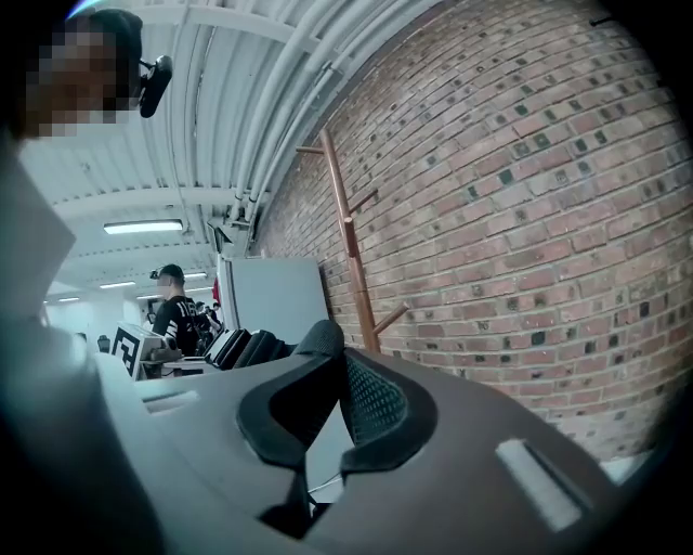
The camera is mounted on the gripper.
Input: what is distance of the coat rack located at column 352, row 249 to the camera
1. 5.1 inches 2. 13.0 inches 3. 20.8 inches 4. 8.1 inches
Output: 2
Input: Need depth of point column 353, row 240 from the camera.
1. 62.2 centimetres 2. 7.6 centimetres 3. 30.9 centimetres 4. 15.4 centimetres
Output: 3
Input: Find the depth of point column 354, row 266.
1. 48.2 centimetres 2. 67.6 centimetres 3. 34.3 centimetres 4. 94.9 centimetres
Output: 3
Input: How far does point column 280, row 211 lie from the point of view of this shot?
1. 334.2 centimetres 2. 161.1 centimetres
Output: 2
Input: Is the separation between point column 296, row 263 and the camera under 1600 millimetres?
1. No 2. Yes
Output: 2
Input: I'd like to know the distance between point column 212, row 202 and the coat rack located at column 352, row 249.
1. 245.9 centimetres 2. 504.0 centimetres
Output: 1
